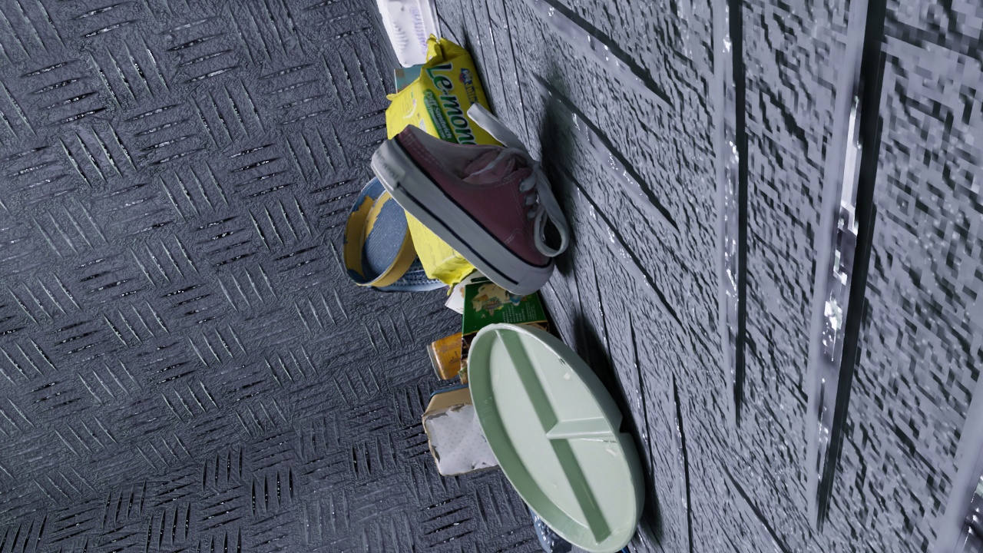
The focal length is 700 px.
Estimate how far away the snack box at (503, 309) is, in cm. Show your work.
Edges: (466, 285), (466, 383)
Real size: about 11.5 cm
Size in pixels = 383 - 285 = 98 px
Distance = focal length * real size / size in pixels = 700 * 11.5 / 98 = 82.1 cm
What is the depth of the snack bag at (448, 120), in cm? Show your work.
Edges: (425, 62), (472, 271)
Real size: about 23.1 cm
Size in pixels = sqrt((472 - 425)^2 + (271 - 62)^2) = 214 px
Distance = focal length * real size / size in pixels = 700 * 23.1 / 214 = 75.6 cm
